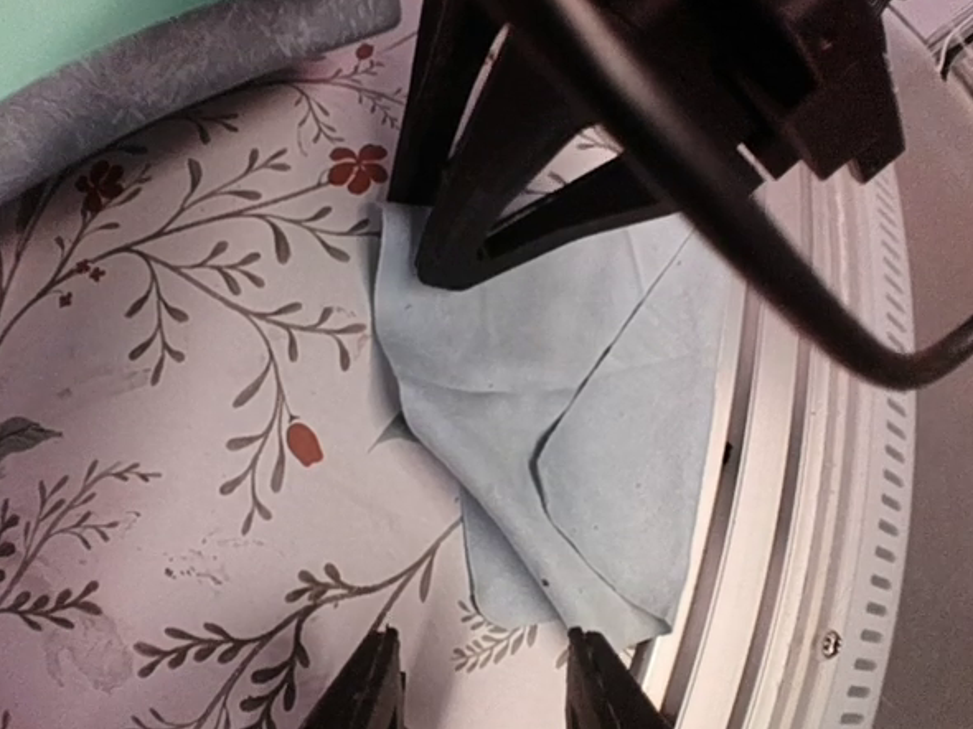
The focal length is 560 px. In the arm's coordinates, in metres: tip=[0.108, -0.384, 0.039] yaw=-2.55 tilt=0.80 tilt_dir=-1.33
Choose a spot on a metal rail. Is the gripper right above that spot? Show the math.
Metal rail: pixel (851, 530)
Going straight down, the gripper lands at: (438, 628)
Error right in the image ≈ 0.155 m
Error up in the image ≈ 0.016 m
Image right, in the arm's axes = (cos(yaw), sin(yaw)) = (cos(-2.55), sin(-2.55)) = (-0.830, -0.558)
Image up, in the arm's axes = (-sin(yaw), cos(yaw)) = (0.558, -0.830)
Move = error right · image right + error up · image up = 0.155 · (-0.830, -0.558) + 0.016 · (0.558, -0.830) = (-0.120, -0.100) m
Target = tip + move = (0.108, -0.384) + (-0.120, -0.100) = (-0.012, -0.484) m
Distance to move = √((-0.120)² + (-0.100)²) = 0.156 m
Lined up (within 0.02 m)? 0.156 ≥ 0.02, so no
